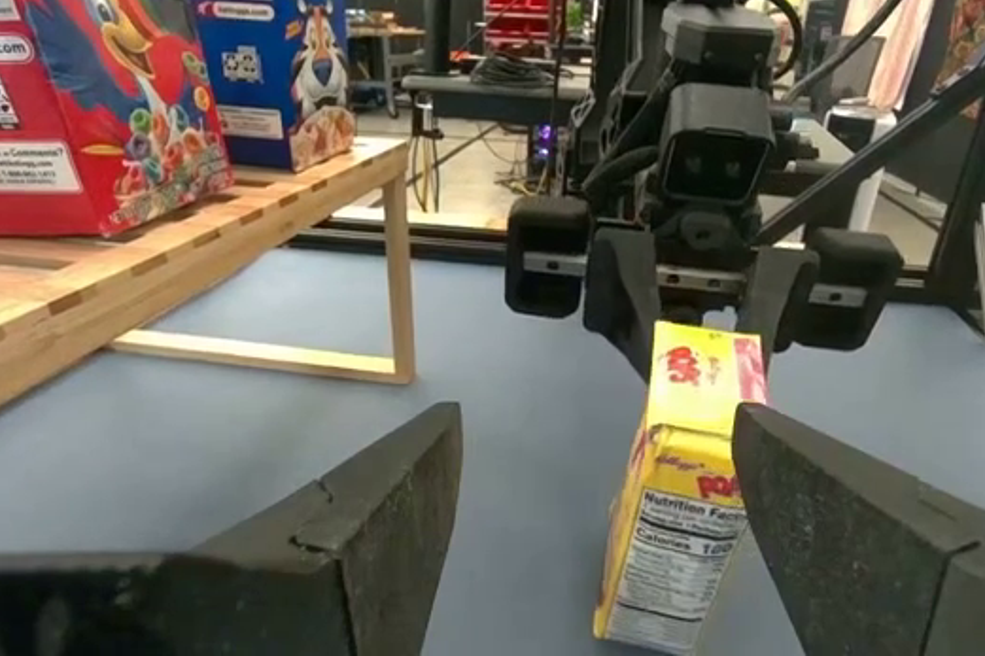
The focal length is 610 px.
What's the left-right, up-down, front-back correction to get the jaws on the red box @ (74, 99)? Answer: Roughly 144 mm to the left, 56 mm up and 87 mm forward.
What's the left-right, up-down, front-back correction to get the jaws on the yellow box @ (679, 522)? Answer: Roughly 33 mm to the right, 73 mm down and 67 mm forward.
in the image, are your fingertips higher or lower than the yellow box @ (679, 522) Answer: The fingertips are higher in the image.
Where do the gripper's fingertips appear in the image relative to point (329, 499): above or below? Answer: The gripper's fingertips appear above point (329, 499) in the image.
